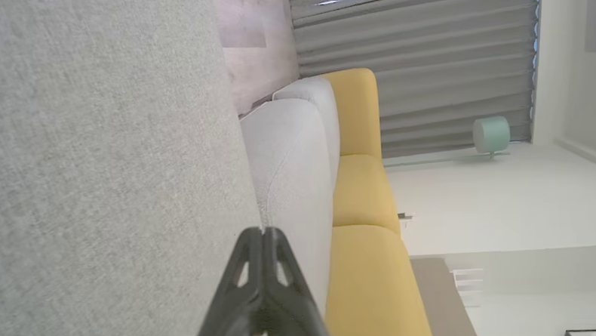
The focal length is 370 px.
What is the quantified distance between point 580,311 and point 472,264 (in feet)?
1.722

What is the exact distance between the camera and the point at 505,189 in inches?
105.45

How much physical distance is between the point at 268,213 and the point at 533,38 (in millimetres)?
3616

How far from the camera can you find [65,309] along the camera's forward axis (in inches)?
5.23

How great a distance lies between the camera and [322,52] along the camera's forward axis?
3.583m

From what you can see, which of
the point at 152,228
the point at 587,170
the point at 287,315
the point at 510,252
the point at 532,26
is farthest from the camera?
the point at 532,26

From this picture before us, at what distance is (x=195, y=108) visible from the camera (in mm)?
284

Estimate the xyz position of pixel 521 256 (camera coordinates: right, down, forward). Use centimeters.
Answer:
(113.1, 45.1, 192.7)

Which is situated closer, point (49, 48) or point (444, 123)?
point (49, 48)

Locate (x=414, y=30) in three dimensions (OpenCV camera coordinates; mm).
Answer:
(1002, -1188, 3453)

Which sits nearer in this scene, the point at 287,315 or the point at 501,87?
the point at 287,315

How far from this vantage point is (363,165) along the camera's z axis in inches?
101.01

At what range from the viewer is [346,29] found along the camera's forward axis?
3.507 meters

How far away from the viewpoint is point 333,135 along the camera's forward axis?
2.132m

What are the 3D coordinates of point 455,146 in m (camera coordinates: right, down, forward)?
(1.492, -0.192, 3.717)

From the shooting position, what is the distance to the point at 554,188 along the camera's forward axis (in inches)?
102.13

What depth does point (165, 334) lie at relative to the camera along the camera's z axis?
195 mm

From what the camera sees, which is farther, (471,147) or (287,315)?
(471,147)

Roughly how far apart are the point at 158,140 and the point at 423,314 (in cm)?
121.4

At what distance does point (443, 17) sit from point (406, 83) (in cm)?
59.3

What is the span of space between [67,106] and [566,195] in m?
2.948

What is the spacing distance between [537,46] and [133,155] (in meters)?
3.910

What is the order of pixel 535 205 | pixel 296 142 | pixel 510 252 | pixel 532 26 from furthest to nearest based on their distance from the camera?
pixel 532 26, pixel 535 205, pixel 510 252, pixel 296 142
